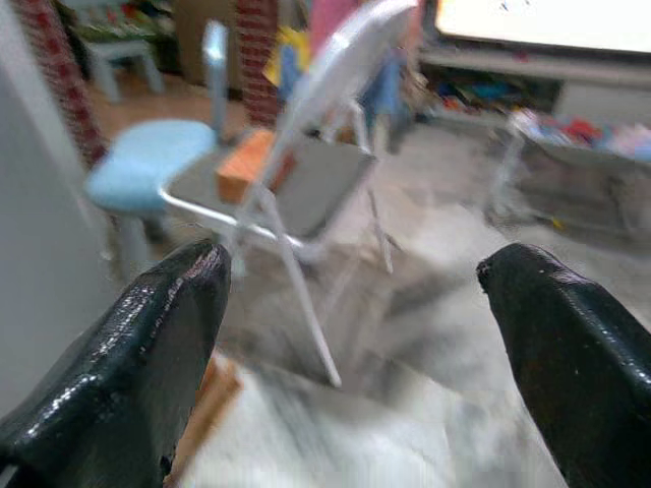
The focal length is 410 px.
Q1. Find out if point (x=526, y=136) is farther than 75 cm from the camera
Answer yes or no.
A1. yes

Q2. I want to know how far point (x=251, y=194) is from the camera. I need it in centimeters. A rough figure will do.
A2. 66

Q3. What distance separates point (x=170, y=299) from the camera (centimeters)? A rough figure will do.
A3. 7

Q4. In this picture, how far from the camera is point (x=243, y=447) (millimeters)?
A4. 835

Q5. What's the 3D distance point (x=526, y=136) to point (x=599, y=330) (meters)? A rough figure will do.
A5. 1.30

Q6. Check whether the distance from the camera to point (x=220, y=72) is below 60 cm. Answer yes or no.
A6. no

